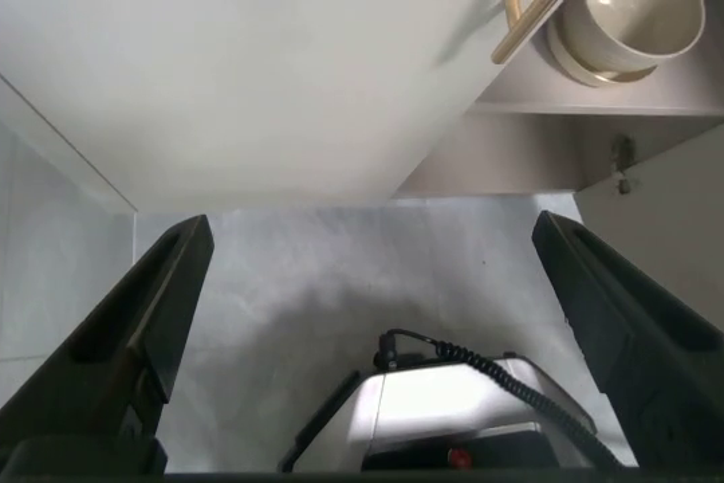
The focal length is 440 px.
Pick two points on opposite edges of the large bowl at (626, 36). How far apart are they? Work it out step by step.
Physical size ≈ 13.5 cm
Opposite edges: (566, 36), (700, 36)
Size in the image = 700 - 566 = 134 px
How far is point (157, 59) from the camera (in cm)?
30.7
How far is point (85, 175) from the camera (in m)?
0.51
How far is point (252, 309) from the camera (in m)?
0.79
